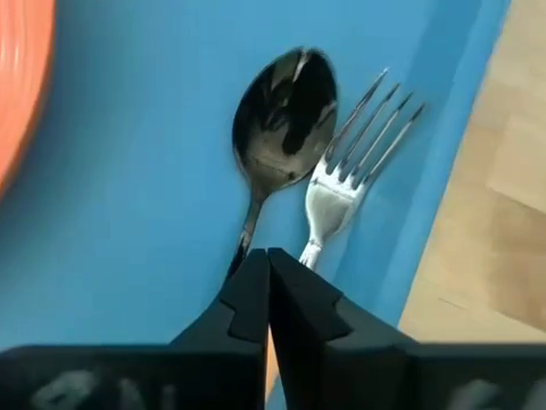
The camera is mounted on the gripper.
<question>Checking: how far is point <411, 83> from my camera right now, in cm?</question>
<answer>Estimated at 16.4 centimetres.</answer>
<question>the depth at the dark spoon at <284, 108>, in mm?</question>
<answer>Somewhere near 143 millimetres.</answer>
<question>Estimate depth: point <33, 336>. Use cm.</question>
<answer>13.5 centimetres, roughly.</answer>
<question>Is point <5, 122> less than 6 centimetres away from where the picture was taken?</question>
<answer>No</answer>
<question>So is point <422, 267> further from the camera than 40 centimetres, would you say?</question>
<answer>No</answer>
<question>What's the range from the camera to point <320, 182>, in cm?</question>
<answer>15.1 centimetres from the camera.</answer>
